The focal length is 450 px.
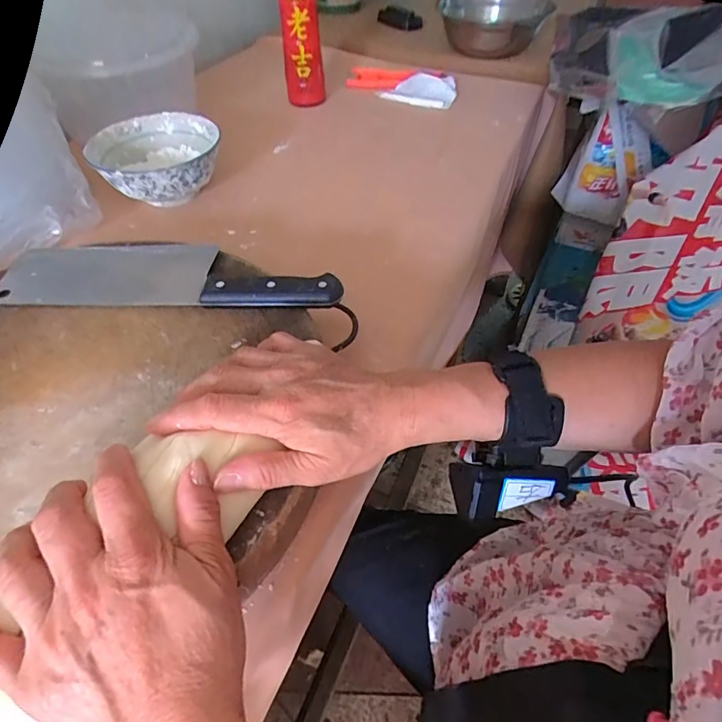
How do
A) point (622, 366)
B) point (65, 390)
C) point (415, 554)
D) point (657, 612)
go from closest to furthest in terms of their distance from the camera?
point (657, 612)
point (622, 366)
point (65, 390)
point (415, 554)

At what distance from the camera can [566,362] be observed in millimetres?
287

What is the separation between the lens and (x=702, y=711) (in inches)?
6.34

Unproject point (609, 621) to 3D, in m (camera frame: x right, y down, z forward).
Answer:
(0.132, 0.139, 0.241)

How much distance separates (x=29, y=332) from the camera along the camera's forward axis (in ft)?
1.156

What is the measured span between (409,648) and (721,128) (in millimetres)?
739

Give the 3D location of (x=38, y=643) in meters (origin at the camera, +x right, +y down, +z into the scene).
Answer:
(-0.130, 0.114, 0.183)

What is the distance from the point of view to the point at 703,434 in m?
0.246

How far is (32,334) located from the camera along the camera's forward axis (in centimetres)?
35.2

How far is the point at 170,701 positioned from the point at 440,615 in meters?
0.298

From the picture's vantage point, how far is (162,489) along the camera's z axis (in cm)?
22.8

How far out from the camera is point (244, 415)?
0.812 ft

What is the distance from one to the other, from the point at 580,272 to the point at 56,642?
942mm

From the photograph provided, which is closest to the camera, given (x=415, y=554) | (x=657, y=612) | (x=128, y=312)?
(x=657, y=612)

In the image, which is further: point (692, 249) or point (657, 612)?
point (692, 249)

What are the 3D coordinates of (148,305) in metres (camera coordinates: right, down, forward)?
(-0.173, -0.045, 0.369)

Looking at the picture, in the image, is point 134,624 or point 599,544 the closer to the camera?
point 134,624

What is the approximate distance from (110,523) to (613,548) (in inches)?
11.49

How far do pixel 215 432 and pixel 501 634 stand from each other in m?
0.212

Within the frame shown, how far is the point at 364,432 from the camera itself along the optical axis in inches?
10.16

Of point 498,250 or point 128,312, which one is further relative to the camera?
point 498,250

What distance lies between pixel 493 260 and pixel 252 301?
2.518ft

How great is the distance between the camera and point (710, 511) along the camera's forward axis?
20.9 centimetres
